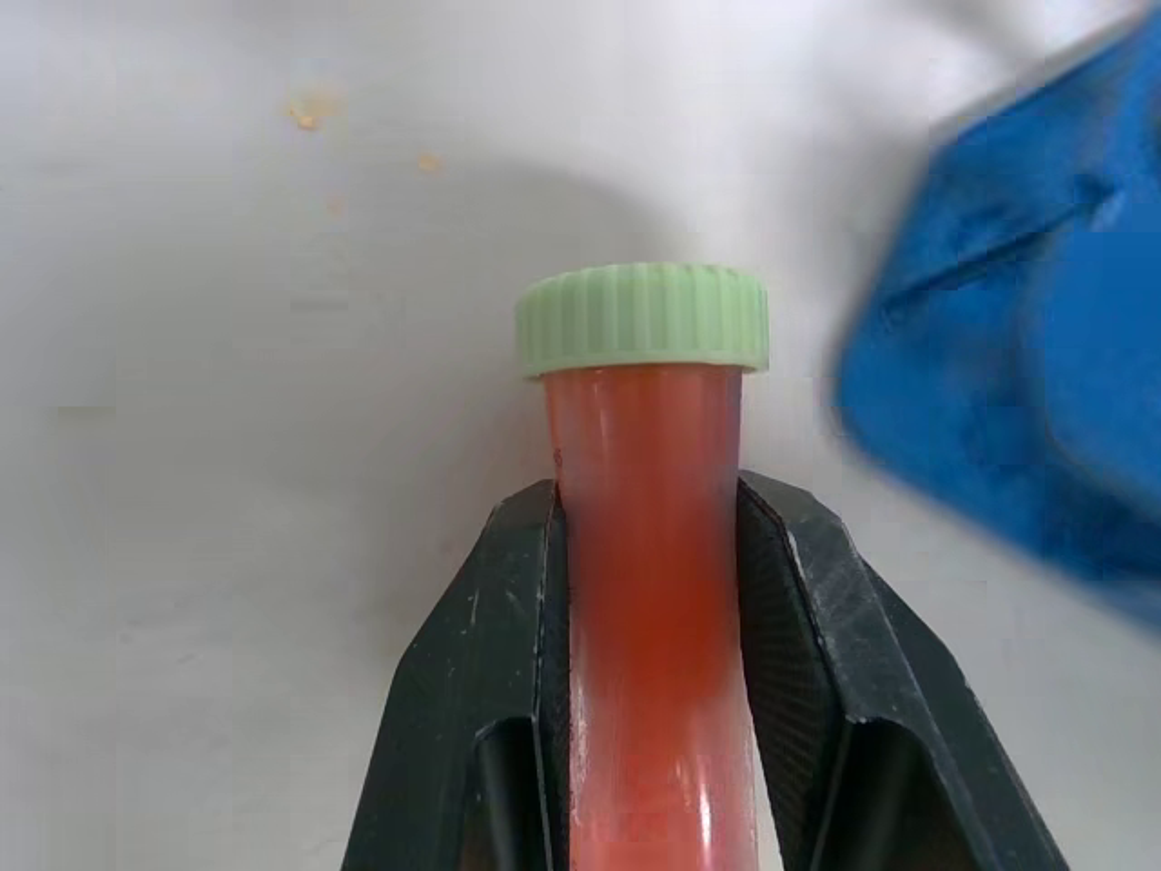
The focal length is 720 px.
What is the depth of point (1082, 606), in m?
0.140
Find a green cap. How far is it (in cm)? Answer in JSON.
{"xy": [639, 313], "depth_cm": 8.1}
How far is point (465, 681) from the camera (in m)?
0.063
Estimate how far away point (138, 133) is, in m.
0.106
